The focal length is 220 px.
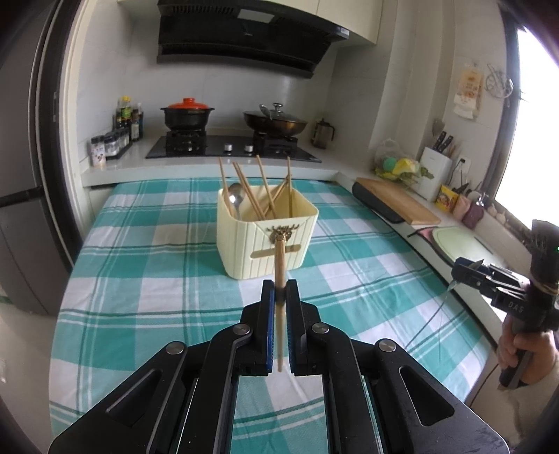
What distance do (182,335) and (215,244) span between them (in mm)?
221

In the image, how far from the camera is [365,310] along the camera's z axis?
366mm

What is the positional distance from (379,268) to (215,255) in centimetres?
38.0

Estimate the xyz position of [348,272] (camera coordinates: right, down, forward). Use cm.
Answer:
(15.6, 9.1, 44.8)

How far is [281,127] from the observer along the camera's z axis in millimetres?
880

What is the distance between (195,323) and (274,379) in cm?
14.1

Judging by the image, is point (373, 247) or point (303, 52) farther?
point (303, 52)

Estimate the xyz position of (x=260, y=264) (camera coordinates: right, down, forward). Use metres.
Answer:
(-0.029, 0.057, 0.375)

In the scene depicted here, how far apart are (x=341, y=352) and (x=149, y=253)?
0.427m

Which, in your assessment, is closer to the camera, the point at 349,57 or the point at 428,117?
the point at 428,117

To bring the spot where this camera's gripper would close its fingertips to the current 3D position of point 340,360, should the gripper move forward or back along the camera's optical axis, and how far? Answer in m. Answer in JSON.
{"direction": "back", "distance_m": 0.072}

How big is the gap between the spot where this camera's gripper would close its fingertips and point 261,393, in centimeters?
19.6

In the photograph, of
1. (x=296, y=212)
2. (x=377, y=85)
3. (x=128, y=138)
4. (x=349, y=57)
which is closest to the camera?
(x=296, y=212)

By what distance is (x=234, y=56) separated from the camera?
838mm

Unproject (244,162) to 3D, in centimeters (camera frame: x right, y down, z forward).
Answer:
(-12.2, -25.3, 75.5)

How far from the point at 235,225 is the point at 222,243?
0.087 meters

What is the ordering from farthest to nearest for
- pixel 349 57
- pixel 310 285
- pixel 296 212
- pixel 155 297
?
pixel 349 57 > pixel 296 212 > pixel 310 285 > pixel 155 297

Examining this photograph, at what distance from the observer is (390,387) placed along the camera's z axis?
4.3 cm

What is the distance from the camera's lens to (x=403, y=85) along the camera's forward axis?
803mm

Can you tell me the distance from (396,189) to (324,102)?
2.748ft

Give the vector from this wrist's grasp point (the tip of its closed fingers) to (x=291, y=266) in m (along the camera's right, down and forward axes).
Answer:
(0.028, 0.034, 0.290)

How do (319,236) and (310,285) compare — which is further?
(319,236)

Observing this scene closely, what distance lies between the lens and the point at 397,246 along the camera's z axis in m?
0.574

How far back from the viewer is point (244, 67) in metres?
0.959

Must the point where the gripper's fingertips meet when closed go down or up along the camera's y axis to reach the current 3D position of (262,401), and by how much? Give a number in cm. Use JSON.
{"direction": "down", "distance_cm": 18.0}

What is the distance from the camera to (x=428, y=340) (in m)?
0.309

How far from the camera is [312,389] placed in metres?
0.232
